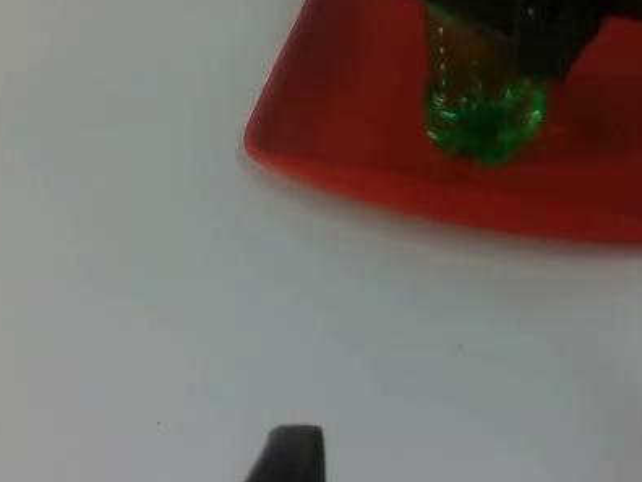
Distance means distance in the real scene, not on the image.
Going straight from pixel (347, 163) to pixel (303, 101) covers 0.050 m.
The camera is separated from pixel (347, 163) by 0.526 m.
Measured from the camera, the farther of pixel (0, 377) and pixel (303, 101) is pixel (303, 101).
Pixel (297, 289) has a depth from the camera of 0.481 m.
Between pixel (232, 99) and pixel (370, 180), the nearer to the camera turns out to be pixel (370, 180).
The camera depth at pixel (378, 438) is 0.430 m.
